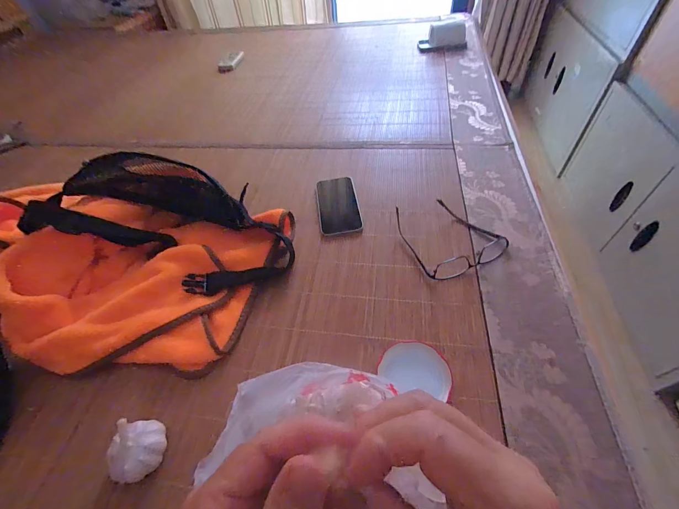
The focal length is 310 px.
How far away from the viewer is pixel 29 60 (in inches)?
56.17

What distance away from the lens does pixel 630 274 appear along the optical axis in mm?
878

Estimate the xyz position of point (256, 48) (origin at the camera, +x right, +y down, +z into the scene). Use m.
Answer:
(-0.321, -0.795, 1.214)

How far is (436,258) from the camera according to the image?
1.553 feet

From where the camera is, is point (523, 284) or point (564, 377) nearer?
point (564, 377)

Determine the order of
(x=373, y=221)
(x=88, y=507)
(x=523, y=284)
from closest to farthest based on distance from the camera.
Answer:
(x=88, y=507) < (x=523, y=284) < (x=373, y=221)

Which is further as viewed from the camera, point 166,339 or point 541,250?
point 541,250

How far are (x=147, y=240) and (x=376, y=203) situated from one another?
39.0 cm

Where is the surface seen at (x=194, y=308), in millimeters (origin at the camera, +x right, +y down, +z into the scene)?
(-197, 74, 426)

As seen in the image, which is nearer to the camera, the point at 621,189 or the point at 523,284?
the point at 523,284

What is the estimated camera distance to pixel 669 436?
0.717 m

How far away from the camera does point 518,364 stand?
369mm

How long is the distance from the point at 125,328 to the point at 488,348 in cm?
46.4

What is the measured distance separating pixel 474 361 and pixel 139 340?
423 millimetres

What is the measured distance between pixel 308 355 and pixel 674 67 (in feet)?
3.704

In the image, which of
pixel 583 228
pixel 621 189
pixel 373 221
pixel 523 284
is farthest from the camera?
pixel 583 228

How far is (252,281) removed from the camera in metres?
0.464

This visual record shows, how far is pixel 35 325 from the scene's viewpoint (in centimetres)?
38.9

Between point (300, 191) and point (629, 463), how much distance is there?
1.861 ft

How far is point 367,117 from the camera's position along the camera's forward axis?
78.8 cm

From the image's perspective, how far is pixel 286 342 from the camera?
0.410m

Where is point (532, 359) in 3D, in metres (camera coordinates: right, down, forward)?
(0.229, 0.124, 0.372)

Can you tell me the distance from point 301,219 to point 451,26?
88.9 centimetres
